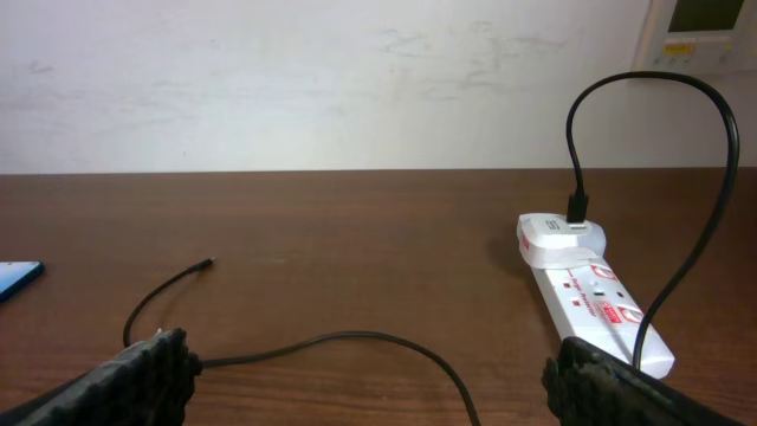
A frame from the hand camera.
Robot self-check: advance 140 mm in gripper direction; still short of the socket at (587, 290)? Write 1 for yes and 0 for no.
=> 1
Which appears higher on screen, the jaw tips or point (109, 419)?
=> the jaw tips
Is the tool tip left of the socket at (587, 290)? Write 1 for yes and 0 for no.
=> 1
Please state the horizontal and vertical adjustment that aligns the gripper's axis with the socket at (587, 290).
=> 179 mm to the right, 124 mm down
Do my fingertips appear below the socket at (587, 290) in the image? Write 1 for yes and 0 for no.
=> 1
